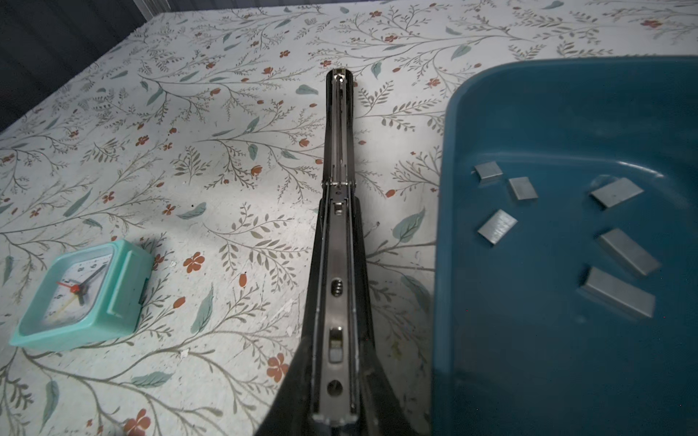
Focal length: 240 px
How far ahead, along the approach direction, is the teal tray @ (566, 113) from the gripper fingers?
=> Around 10.7 centimeters forward.
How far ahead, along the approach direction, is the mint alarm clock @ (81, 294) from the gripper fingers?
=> Around 6.7 centimeters forward.
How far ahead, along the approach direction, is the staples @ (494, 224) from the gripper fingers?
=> Around 7.8 centimeters forward.
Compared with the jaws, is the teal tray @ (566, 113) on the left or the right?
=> Easy: right.
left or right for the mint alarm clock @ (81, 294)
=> Left, I think.
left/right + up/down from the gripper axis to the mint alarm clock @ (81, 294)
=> Go 17.4 centimeters left and 3.6 centimeters down.
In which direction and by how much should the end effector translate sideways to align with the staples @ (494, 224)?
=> 10.7 centimeters right, more or less.
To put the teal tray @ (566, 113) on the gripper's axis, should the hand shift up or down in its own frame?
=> It's up.
